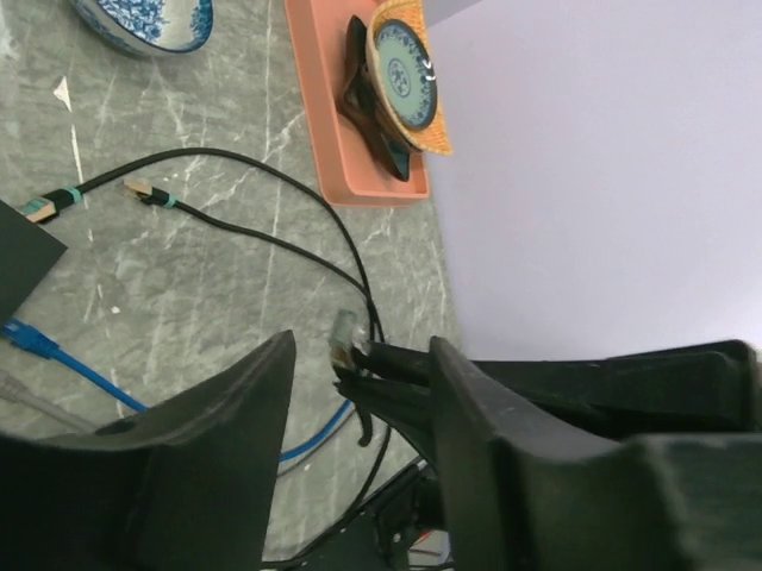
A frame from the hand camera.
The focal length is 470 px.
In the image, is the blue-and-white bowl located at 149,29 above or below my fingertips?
above
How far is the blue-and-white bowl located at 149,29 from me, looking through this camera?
roughly 386 mm
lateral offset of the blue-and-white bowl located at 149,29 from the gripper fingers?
191 mm to the left
